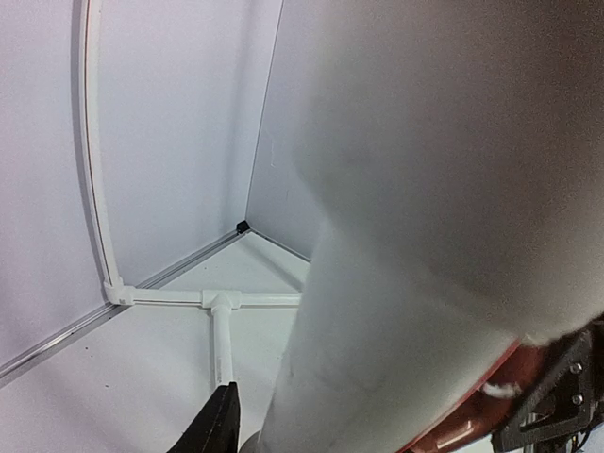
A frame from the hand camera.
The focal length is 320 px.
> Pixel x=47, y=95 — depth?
Approximately 0.286 metres.
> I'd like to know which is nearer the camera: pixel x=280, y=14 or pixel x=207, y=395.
pixel x=207, y=395
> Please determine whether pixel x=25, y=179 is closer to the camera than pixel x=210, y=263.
yes
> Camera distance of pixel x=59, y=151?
Roughly 0.334 metres from the viewpoint.
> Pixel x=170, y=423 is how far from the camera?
Around 0.331 metres.
